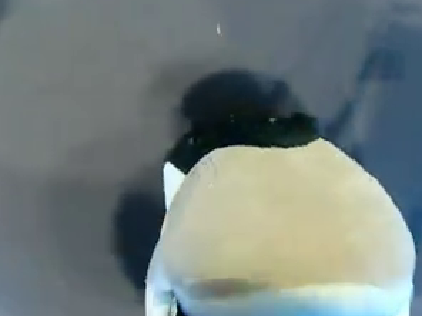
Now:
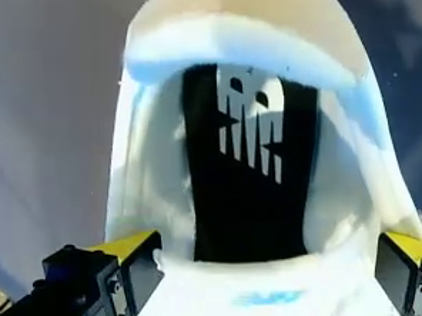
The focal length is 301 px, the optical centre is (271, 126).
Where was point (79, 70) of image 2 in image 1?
[26, 249]
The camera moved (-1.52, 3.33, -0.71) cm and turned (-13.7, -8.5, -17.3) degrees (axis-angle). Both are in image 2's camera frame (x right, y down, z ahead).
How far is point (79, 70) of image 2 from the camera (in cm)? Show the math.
Match in image 1: (26, 249)
Lens distortion: too large to triangulate
Depth ≈ 16.5 cm
